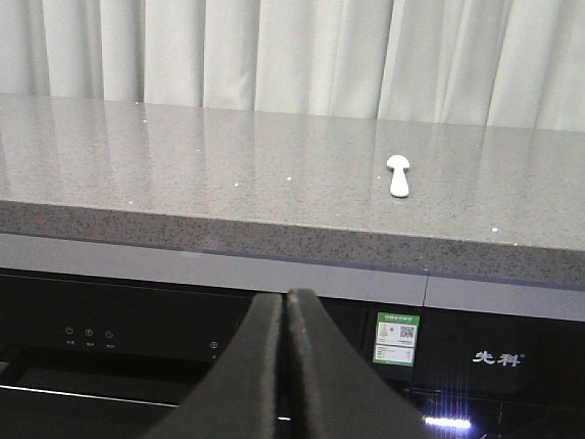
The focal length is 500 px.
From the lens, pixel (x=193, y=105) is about 114.0 cm away.
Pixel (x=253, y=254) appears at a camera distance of 54.8 cm.
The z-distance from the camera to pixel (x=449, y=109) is 108.3 cm.
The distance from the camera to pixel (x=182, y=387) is 62.0 cm.
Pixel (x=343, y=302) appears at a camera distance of 56.5 cm.
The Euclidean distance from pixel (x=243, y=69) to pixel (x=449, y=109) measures 44.9 cm.
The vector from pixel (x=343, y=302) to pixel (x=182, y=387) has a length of 22.4 cm.
